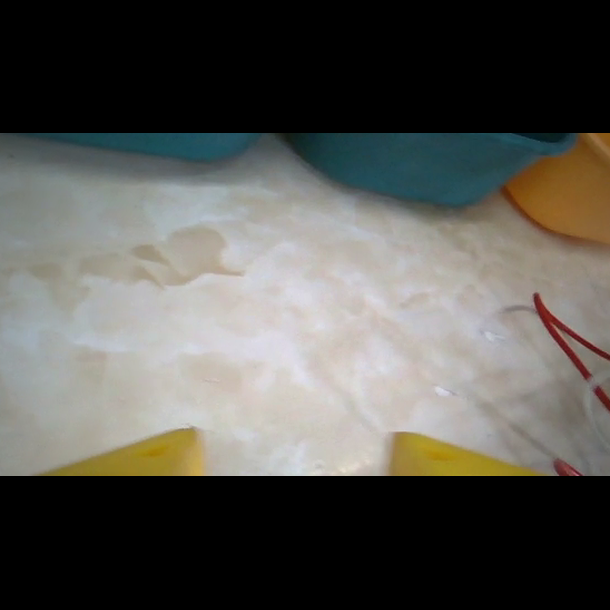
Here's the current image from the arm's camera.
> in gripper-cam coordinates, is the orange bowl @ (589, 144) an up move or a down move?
Up.
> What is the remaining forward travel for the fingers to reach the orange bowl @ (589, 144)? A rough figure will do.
19 cm.
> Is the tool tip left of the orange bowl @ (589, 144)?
Yes.
